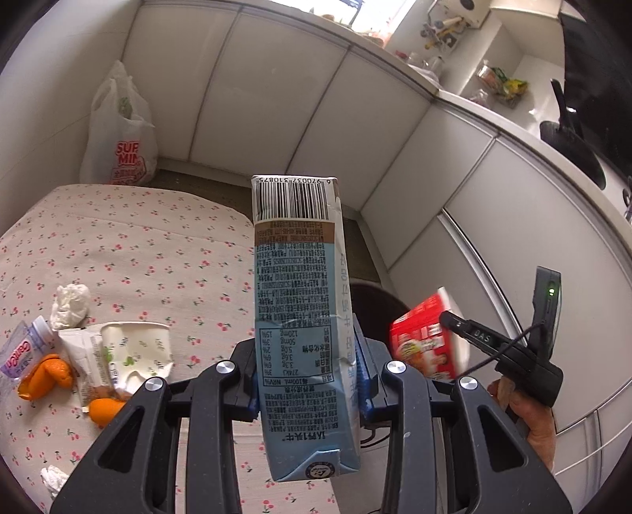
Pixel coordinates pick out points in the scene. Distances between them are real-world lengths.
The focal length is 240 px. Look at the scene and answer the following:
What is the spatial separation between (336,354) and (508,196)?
656 millimetres

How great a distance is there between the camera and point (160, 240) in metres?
0.339

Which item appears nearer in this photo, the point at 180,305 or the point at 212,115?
the point at 180,305

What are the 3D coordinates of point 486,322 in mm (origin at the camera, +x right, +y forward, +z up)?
(424, 467, -147)

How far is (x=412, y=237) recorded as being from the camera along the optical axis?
0.788 m

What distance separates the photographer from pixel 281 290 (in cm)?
7.7

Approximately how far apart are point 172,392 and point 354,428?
66mm

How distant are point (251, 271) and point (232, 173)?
27.12 inches

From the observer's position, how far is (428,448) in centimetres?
4.2

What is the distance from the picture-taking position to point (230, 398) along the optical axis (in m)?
0.066

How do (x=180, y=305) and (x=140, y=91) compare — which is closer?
(x=180, y=305)

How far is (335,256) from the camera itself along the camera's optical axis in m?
0.082

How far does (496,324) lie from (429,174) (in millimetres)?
553

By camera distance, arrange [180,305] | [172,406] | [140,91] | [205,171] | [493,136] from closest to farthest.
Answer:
[172,406], [180,305], [493,136], [140,91], [205,171]

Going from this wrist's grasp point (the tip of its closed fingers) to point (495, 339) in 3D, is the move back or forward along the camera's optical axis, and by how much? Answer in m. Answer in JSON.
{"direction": "forward", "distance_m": 0.020}

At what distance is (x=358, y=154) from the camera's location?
91.3 centimetres

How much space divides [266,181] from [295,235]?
0.94 inches

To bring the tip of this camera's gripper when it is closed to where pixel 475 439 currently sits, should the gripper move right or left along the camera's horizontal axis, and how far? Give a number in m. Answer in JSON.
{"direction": "right", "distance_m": 0.044}

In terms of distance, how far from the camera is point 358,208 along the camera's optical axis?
3.690 feet

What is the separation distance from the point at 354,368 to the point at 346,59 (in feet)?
3.020

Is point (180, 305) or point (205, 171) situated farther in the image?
point (205, 171)

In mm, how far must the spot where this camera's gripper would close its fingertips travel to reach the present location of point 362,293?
328

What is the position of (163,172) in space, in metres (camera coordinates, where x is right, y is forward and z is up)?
(-0.621, 0.835, 0.376)

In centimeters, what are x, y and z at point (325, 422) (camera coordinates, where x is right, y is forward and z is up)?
(0.5, 6.9, -5.4)

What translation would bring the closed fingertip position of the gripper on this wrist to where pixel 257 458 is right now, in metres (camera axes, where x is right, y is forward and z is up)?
(-0.060, 0.070, -0.184)

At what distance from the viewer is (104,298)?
0.768 ft

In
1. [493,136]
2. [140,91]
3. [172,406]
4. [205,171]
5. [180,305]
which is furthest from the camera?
[205,171]
